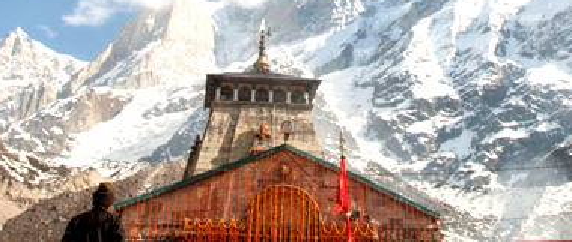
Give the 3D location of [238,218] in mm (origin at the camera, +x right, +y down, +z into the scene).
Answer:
(-1294, 2693, 24948)

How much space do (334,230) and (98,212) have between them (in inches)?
572

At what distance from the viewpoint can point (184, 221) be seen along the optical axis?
24.2 metres

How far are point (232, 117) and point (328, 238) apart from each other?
33.4m

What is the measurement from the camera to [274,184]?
25.5 metres

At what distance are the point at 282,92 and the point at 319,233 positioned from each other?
35.3 metres

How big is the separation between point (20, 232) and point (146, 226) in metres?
41.3

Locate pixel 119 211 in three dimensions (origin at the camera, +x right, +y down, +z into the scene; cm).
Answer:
(-441, 240, 2429)

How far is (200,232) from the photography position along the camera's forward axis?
23.9 m

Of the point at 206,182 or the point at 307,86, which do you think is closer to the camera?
the point at 206,182

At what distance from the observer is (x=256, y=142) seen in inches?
2033

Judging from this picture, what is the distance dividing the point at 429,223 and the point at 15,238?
42757 millimetres

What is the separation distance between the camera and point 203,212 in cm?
2497

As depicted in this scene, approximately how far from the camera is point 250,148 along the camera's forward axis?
171 feet

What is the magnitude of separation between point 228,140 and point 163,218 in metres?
29.8

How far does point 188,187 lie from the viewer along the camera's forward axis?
990 inches

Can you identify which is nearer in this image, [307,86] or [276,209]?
[276,209]

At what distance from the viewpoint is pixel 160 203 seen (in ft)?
81.1

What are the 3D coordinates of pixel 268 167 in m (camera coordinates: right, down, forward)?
(-0.48, 1.33, 25.78)

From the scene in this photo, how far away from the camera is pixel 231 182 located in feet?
83.5
